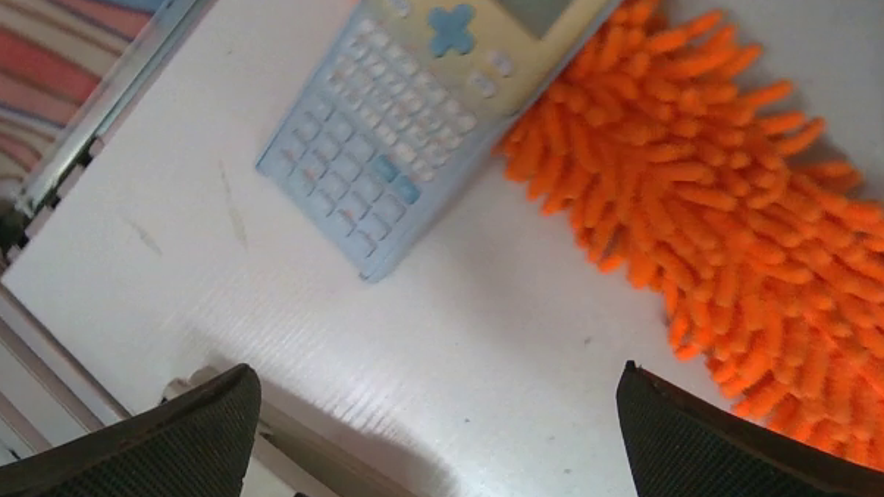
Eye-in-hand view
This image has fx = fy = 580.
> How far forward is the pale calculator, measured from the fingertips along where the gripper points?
5.0 inches
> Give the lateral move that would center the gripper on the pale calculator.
0.1 inches right
